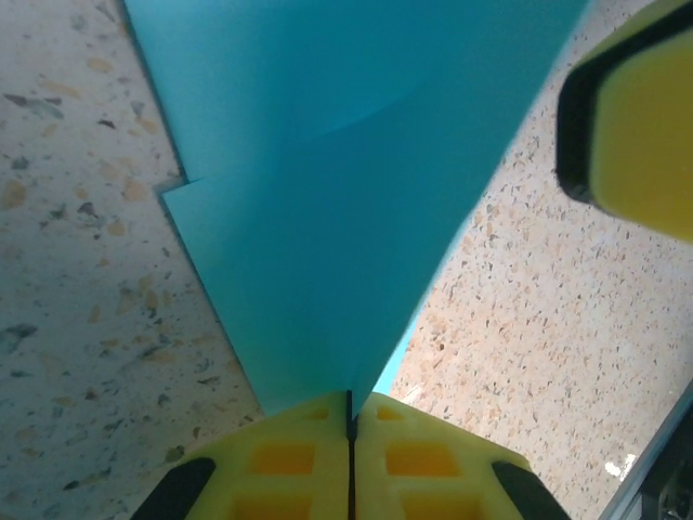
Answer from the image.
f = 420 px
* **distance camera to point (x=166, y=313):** 78 millimetres.
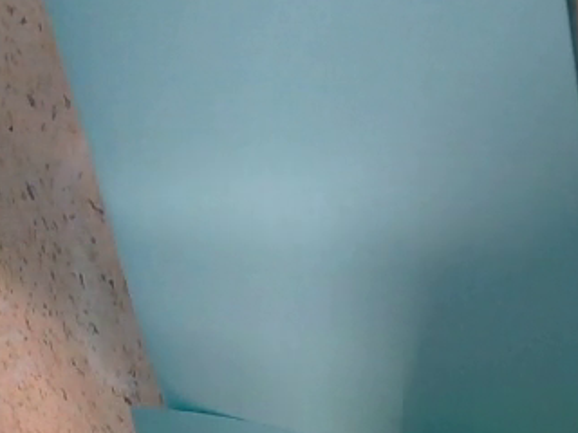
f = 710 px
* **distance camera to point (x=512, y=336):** 71 millimetres.
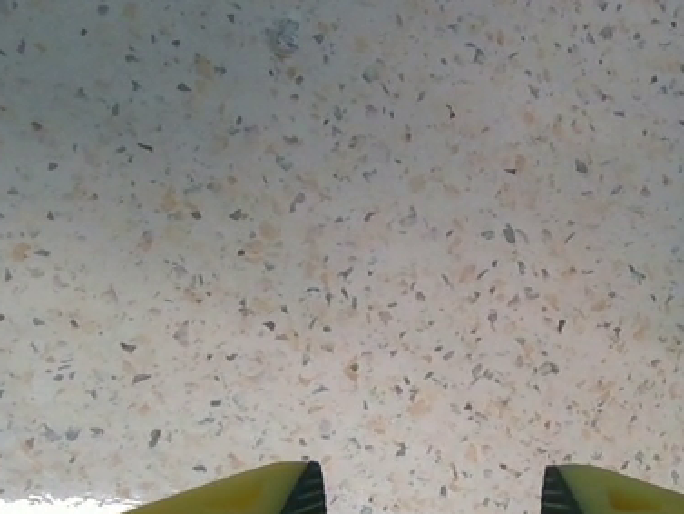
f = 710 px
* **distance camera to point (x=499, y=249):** 177 millimetres.
